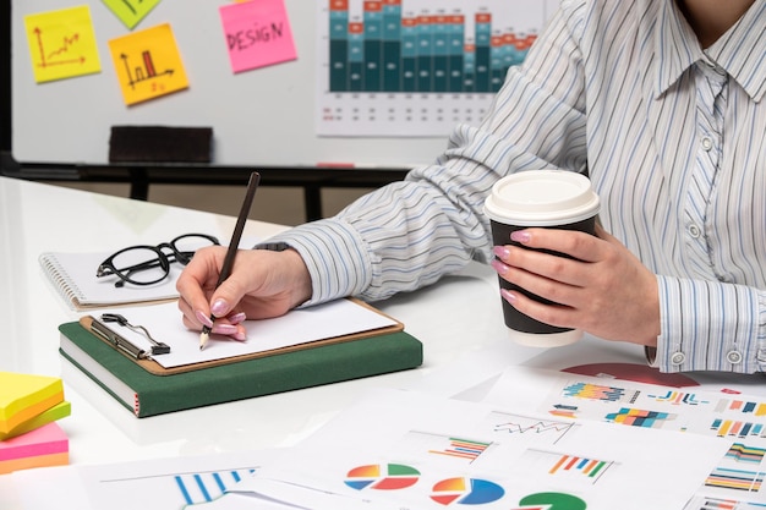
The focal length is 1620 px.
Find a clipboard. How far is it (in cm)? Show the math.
Pixel: (224, 361)
Opposite edges: (89, 332), (403, 329)
Apparent size = √((403 − 89)² + (332 − 329)²) = 314 px
Physical size ≈ 23.2 cm
Depth = focal length × physical size / apparent size = 1620 × 23.2 / 314 = 119.7 cm
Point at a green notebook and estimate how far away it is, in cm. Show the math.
Pixel: (235, 373)
Opposite edges: (64, 356), (421, 361)
Apparent size = √((421 − 64)² + (361 − 356)²) = 357 px
Physical size ≈ 26.7 cm
Depth = focal length × physical size / apparent size = 1620 × 26.7 / 357 = 121.2 cm
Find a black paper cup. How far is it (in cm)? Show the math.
Pixel: (545, 213)
Opposite edges: (531, 345), (545, 170)
Apparent size = √((545 − 531)² + (345 − 170)²) = 176 px
Physical size ≈ 12.8 cm
Depth = focal length × physical size / apparent size = 1620 × 12.8 / 176 = 117.8 cm
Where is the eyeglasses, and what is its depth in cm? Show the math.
Pixel: (152, 259)
Opposite edges: (97, 277), (217, 240)
Apparent size = √((217 − 97)² + (277 − 240)²) = 126 px
Physical size ≈ 11.7 cm
Depth = focal length × physical size / apparent size = 1620 × 11.7 / 126 = 150.4 cm
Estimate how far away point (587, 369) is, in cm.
124.7
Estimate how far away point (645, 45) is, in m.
1.436
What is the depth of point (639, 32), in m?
1.449
